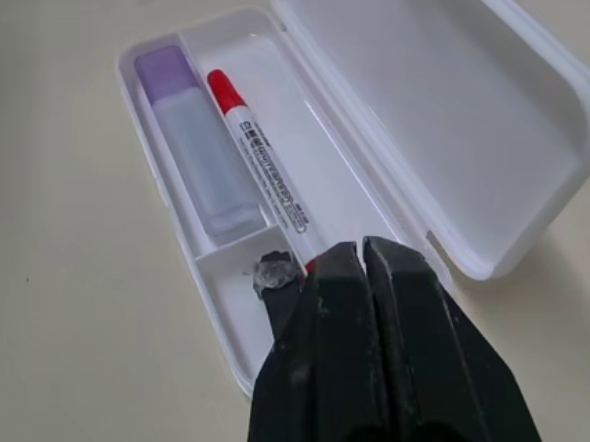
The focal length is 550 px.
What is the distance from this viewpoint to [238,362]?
0.200m

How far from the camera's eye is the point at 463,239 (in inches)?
7.91

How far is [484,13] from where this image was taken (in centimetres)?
16.2

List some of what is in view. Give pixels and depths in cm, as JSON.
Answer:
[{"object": "red marker", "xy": [257, 152], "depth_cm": 23.9}]

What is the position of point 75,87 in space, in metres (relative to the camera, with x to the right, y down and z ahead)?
(-0.116, -0.071, 0.287)

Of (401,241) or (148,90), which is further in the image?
(148,90)

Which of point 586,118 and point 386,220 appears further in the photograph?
point 386,220

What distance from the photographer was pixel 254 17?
29.8 cm

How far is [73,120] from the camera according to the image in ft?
0.902

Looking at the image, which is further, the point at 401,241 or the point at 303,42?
the point at 303,42

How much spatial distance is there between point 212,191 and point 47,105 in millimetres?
112

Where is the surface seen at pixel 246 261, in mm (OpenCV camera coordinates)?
(-19, 16, 221)

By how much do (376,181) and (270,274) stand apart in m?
0.067

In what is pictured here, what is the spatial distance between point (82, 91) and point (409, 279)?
0.843ft

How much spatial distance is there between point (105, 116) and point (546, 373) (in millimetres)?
229

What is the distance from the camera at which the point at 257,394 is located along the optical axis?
6.5cm

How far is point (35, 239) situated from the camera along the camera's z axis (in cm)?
23.8

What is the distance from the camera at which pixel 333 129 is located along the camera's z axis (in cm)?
25.7
